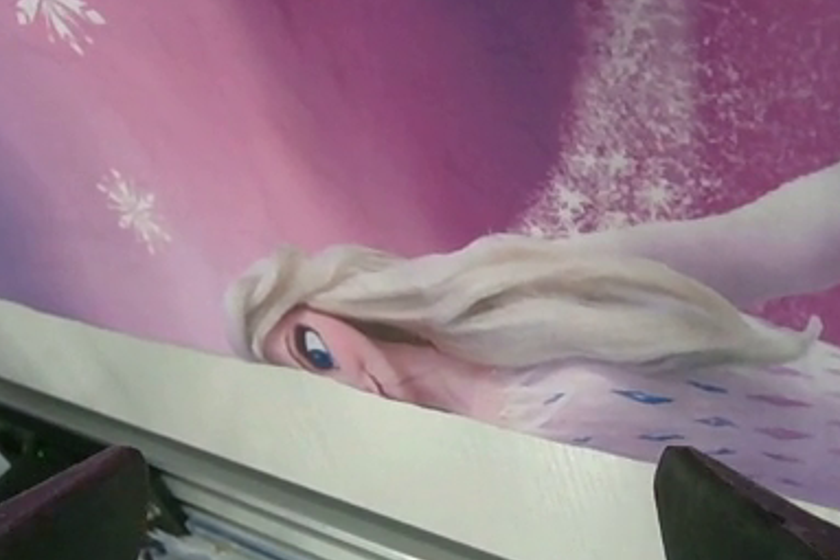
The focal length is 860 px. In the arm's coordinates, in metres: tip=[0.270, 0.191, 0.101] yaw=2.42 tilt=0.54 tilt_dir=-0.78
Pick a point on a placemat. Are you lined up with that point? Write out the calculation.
Placemat: at (446, 47)
Going straight down, the gripper lands at: (594, 190)
Offset right in the picture ~ -0.039 m
Offset up in the picture ~ 0.026 m
Picture right, in the arm's axes = (cos(yaw), sin(yaw)) = (cos(2.42), sin(2.42)) = (-0.751, 0.661)
Picture up, in the arm's axes = (-sin(yaw), cos(yaw)) = (-0.661, -0.751)
Move = offset right * picture right + offset up * picture up = -0.039 * (-0.751, 0.661) + 0.026 * (-0.661, -0.751) = (0.012, -0.045) m
Goal = tip + move = (0.270, 0.191) + (0.012, -0.045) = (0.282, 0.146) m
Distance to move = sqrt(0.012**2 + (-0.045)**2) = 0.047 m
Lined up (within 0.02 m)? 0.047 >= 0.02, so no
